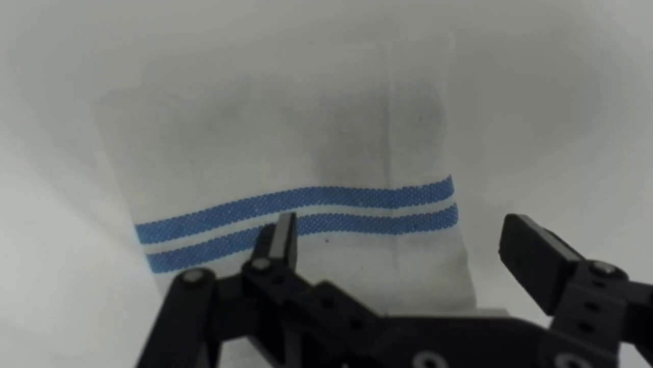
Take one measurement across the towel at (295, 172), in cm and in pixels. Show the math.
Actual span ≈ 16.5 cm
Edge pixels: (120, 187), (446, 160)
Apparent span = √((446 − 120)² + (187 − 160)²) = 327 px
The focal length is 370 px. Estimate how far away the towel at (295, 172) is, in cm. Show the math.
Distance from the camera = focal length × actual span / apparent span = 370 × 16.5 / 327 = 18.7 cm
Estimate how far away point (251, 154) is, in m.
0.187
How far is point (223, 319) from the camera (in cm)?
11.0
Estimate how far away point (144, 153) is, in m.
0.183
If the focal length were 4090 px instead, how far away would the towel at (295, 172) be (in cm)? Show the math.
Distance from the camera = focal length × actual span / apparent span = 4090 × 16.5 / 327 = 206.4 cm
